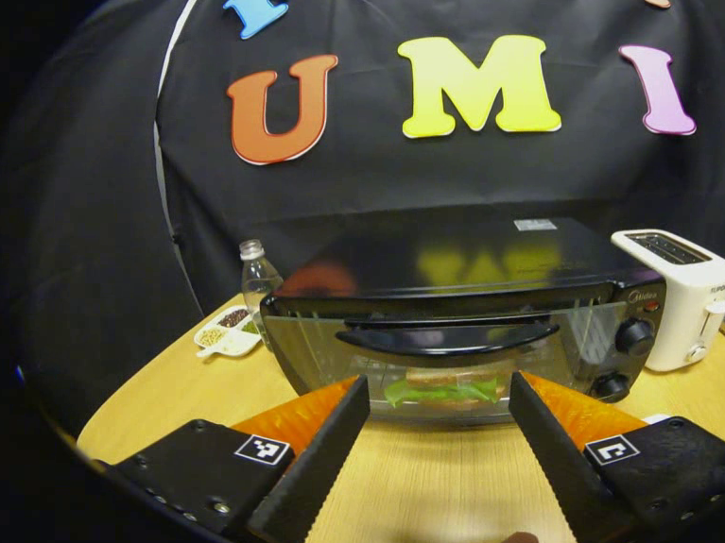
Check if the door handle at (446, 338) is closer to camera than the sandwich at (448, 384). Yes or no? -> yes
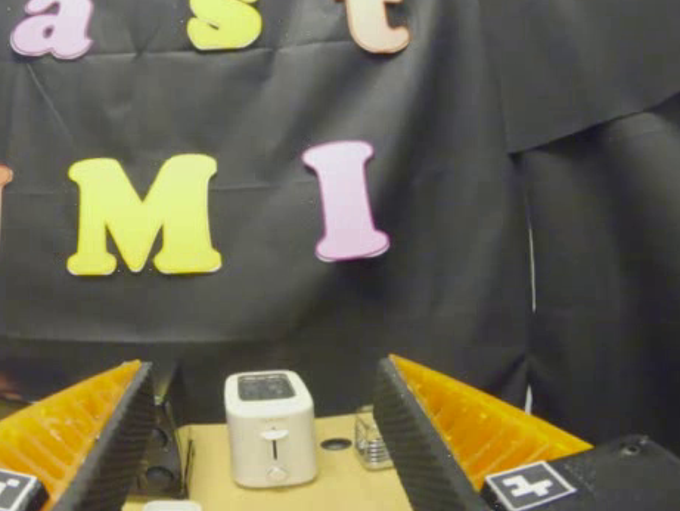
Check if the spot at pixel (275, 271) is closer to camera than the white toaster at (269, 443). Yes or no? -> no
